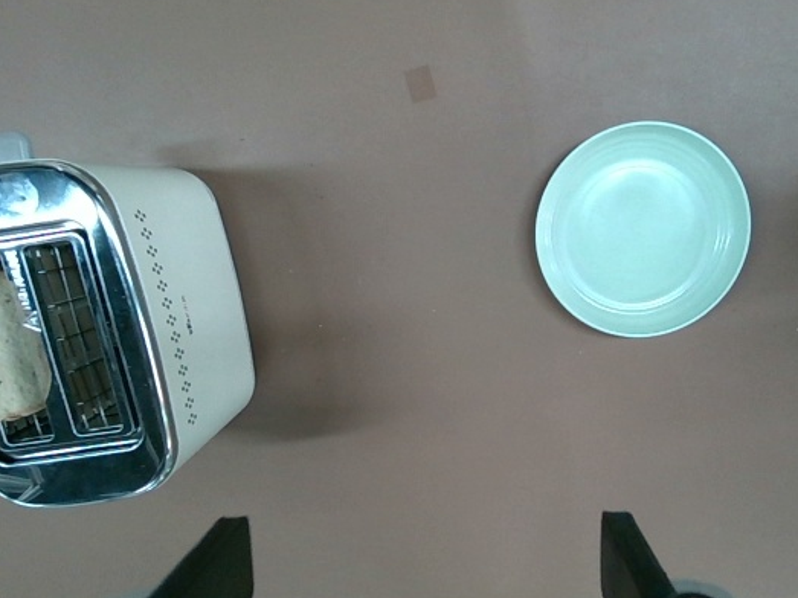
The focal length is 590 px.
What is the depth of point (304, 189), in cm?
57.1
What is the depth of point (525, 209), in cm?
57.1
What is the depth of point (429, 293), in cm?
58.9
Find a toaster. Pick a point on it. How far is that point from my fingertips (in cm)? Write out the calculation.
Where the fingertips would meet: pixel (430, 527), depth ≈ 16.4 cm
Toaster: pixel (174, 315), depth ≈ 45.1 cm
Ahead = object depth − fingertip depth = 45.1 − 16.4 = 28.7 cm
Right of the fingertips ≈ -21.4 cm
Down from the fingertips ≈ -5.4 cm
Distance = √(ahead² + right² + down²) = √(28.7² + (-21.4)² + (-5.4)²) = 36.2 cm
